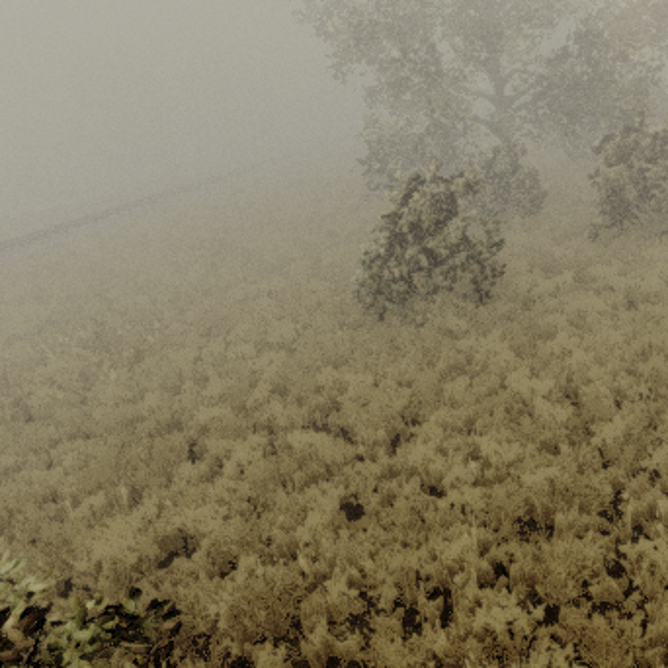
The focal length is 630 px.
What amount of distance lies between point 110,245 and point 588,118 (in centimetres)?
2155

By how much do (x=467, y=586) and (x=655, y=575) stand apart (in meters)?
1.80

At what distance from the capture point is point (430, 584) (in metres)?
6.45

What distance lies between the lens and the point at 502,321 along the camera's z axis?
1185 cm

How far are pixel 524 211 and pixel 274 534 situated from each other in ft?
49.9

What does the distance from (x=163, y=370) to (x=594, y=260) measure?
32.6ft

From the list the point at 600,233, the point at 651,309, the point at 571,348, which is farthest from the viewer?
the point at 600,233

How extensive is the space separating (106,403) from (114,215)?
2859 cm

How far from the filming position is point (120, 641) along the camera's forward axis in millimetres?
4911

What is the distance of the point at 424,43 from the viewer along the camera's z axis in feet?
68.4

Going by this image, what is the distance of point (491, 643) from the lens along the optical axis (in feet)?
18.0

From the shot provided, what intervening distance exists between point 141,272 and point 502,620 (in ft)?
68.3

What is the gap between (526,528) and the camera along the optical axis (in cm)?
707

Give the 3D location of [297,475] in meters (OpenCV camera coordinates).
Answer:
(-0.42, 1.93, 9.06)

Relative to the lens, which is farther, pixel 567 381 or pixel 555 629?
pixel 567 381

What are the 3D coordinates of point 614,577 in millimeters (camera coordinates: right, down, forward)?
(2866, 2479, 6148)

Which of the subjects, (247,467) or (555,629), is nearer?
(555,629)

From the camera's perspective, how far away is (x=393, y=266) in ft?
43.9

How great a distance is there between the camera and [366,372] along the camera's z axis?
11284mm

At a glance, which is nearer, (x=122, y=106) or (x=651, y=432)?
(x=651, y=432)

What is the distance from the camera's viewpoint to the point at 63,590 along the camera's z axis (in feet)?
28.0

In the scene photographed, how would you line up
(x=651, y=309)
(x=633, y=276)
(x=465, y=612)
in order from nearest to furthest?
(x=465, y=612) < (x=651, y=309) < (x=633, y=276)
